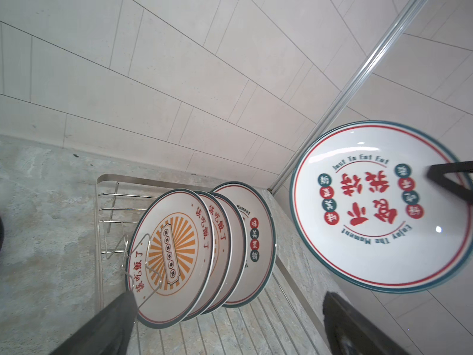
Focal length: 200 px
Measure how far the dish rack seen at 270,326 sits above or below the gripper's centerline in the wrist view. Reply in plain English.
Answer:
Looks like 320 mm down.
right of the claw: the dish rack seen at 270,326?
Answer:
Yep.
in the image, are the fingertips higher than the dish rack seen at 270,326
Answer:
Yep.
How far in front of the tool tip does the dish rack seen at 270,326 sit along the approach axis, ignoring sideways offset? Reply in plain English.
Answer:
171 mm along the approach axis.
